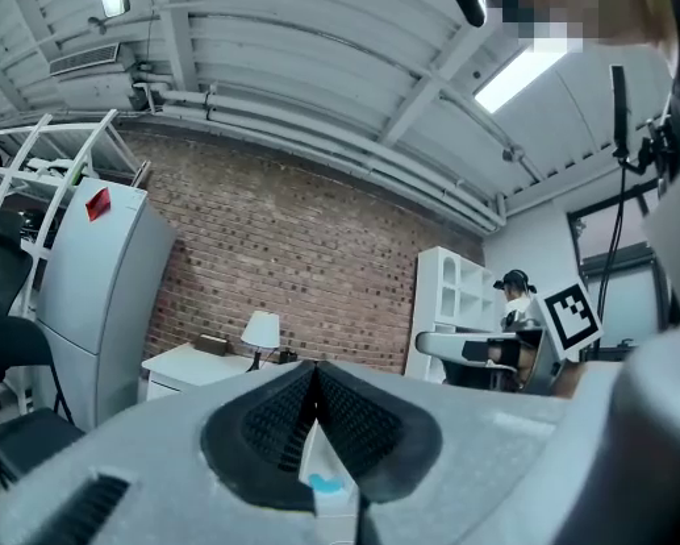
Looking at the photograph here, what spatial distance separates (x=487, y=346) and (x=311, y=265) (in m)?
1.483

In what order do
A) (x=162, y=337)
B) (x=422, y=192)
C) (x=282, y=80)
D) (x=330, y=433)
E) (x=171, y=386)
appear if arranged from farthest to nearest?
(x=422, y=192)
(x=282, y=80)
(x=162, y=337)
(x=171, y=386)
(x=330, y=433)

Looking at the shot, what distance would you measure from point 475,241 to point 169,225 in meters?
3.410

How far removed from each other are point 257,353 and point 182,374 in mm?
417

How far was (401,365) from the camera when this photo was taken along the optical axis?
5.810ft

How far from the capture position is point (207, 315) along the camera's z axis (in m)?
1.225

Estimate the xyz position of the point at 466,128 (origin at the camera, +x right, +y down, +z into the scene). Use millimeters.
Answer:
(1254, -1346, 1501)

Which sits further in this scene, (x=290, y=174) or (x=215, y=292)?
(x=290, y=174)

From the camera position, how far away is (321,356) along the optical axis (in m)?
1.503

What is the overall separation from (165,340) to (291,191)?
157.5 cm

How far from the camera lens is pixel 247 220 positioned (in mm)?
1442

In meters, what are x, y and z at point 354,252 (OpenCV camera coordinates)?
(0.130, -0.181, 1.761)

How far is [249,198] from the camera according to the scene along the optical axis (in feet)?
4.830

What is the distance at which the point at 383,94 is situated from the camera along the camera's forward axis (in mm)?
1353

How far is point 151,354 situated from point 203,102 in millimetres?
2008

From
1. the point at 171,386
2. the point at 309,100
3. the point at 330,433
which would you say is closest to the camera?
the point at 330,433

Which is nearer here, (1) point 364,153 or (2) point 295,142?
(2) point 295,142

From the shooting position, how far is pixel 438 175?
1.744 m

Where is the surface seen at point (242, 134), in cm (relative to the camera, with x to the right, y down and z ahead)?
(-88.7, -130.1, 148.5)

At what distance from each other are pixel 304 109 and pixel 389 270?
5.808 ft

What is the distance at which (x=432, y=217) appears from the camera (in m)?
2.255

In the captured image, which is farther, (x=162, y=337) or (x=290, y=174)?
(x=290, y=174)

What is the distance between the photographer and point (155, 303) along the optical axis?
1080mm
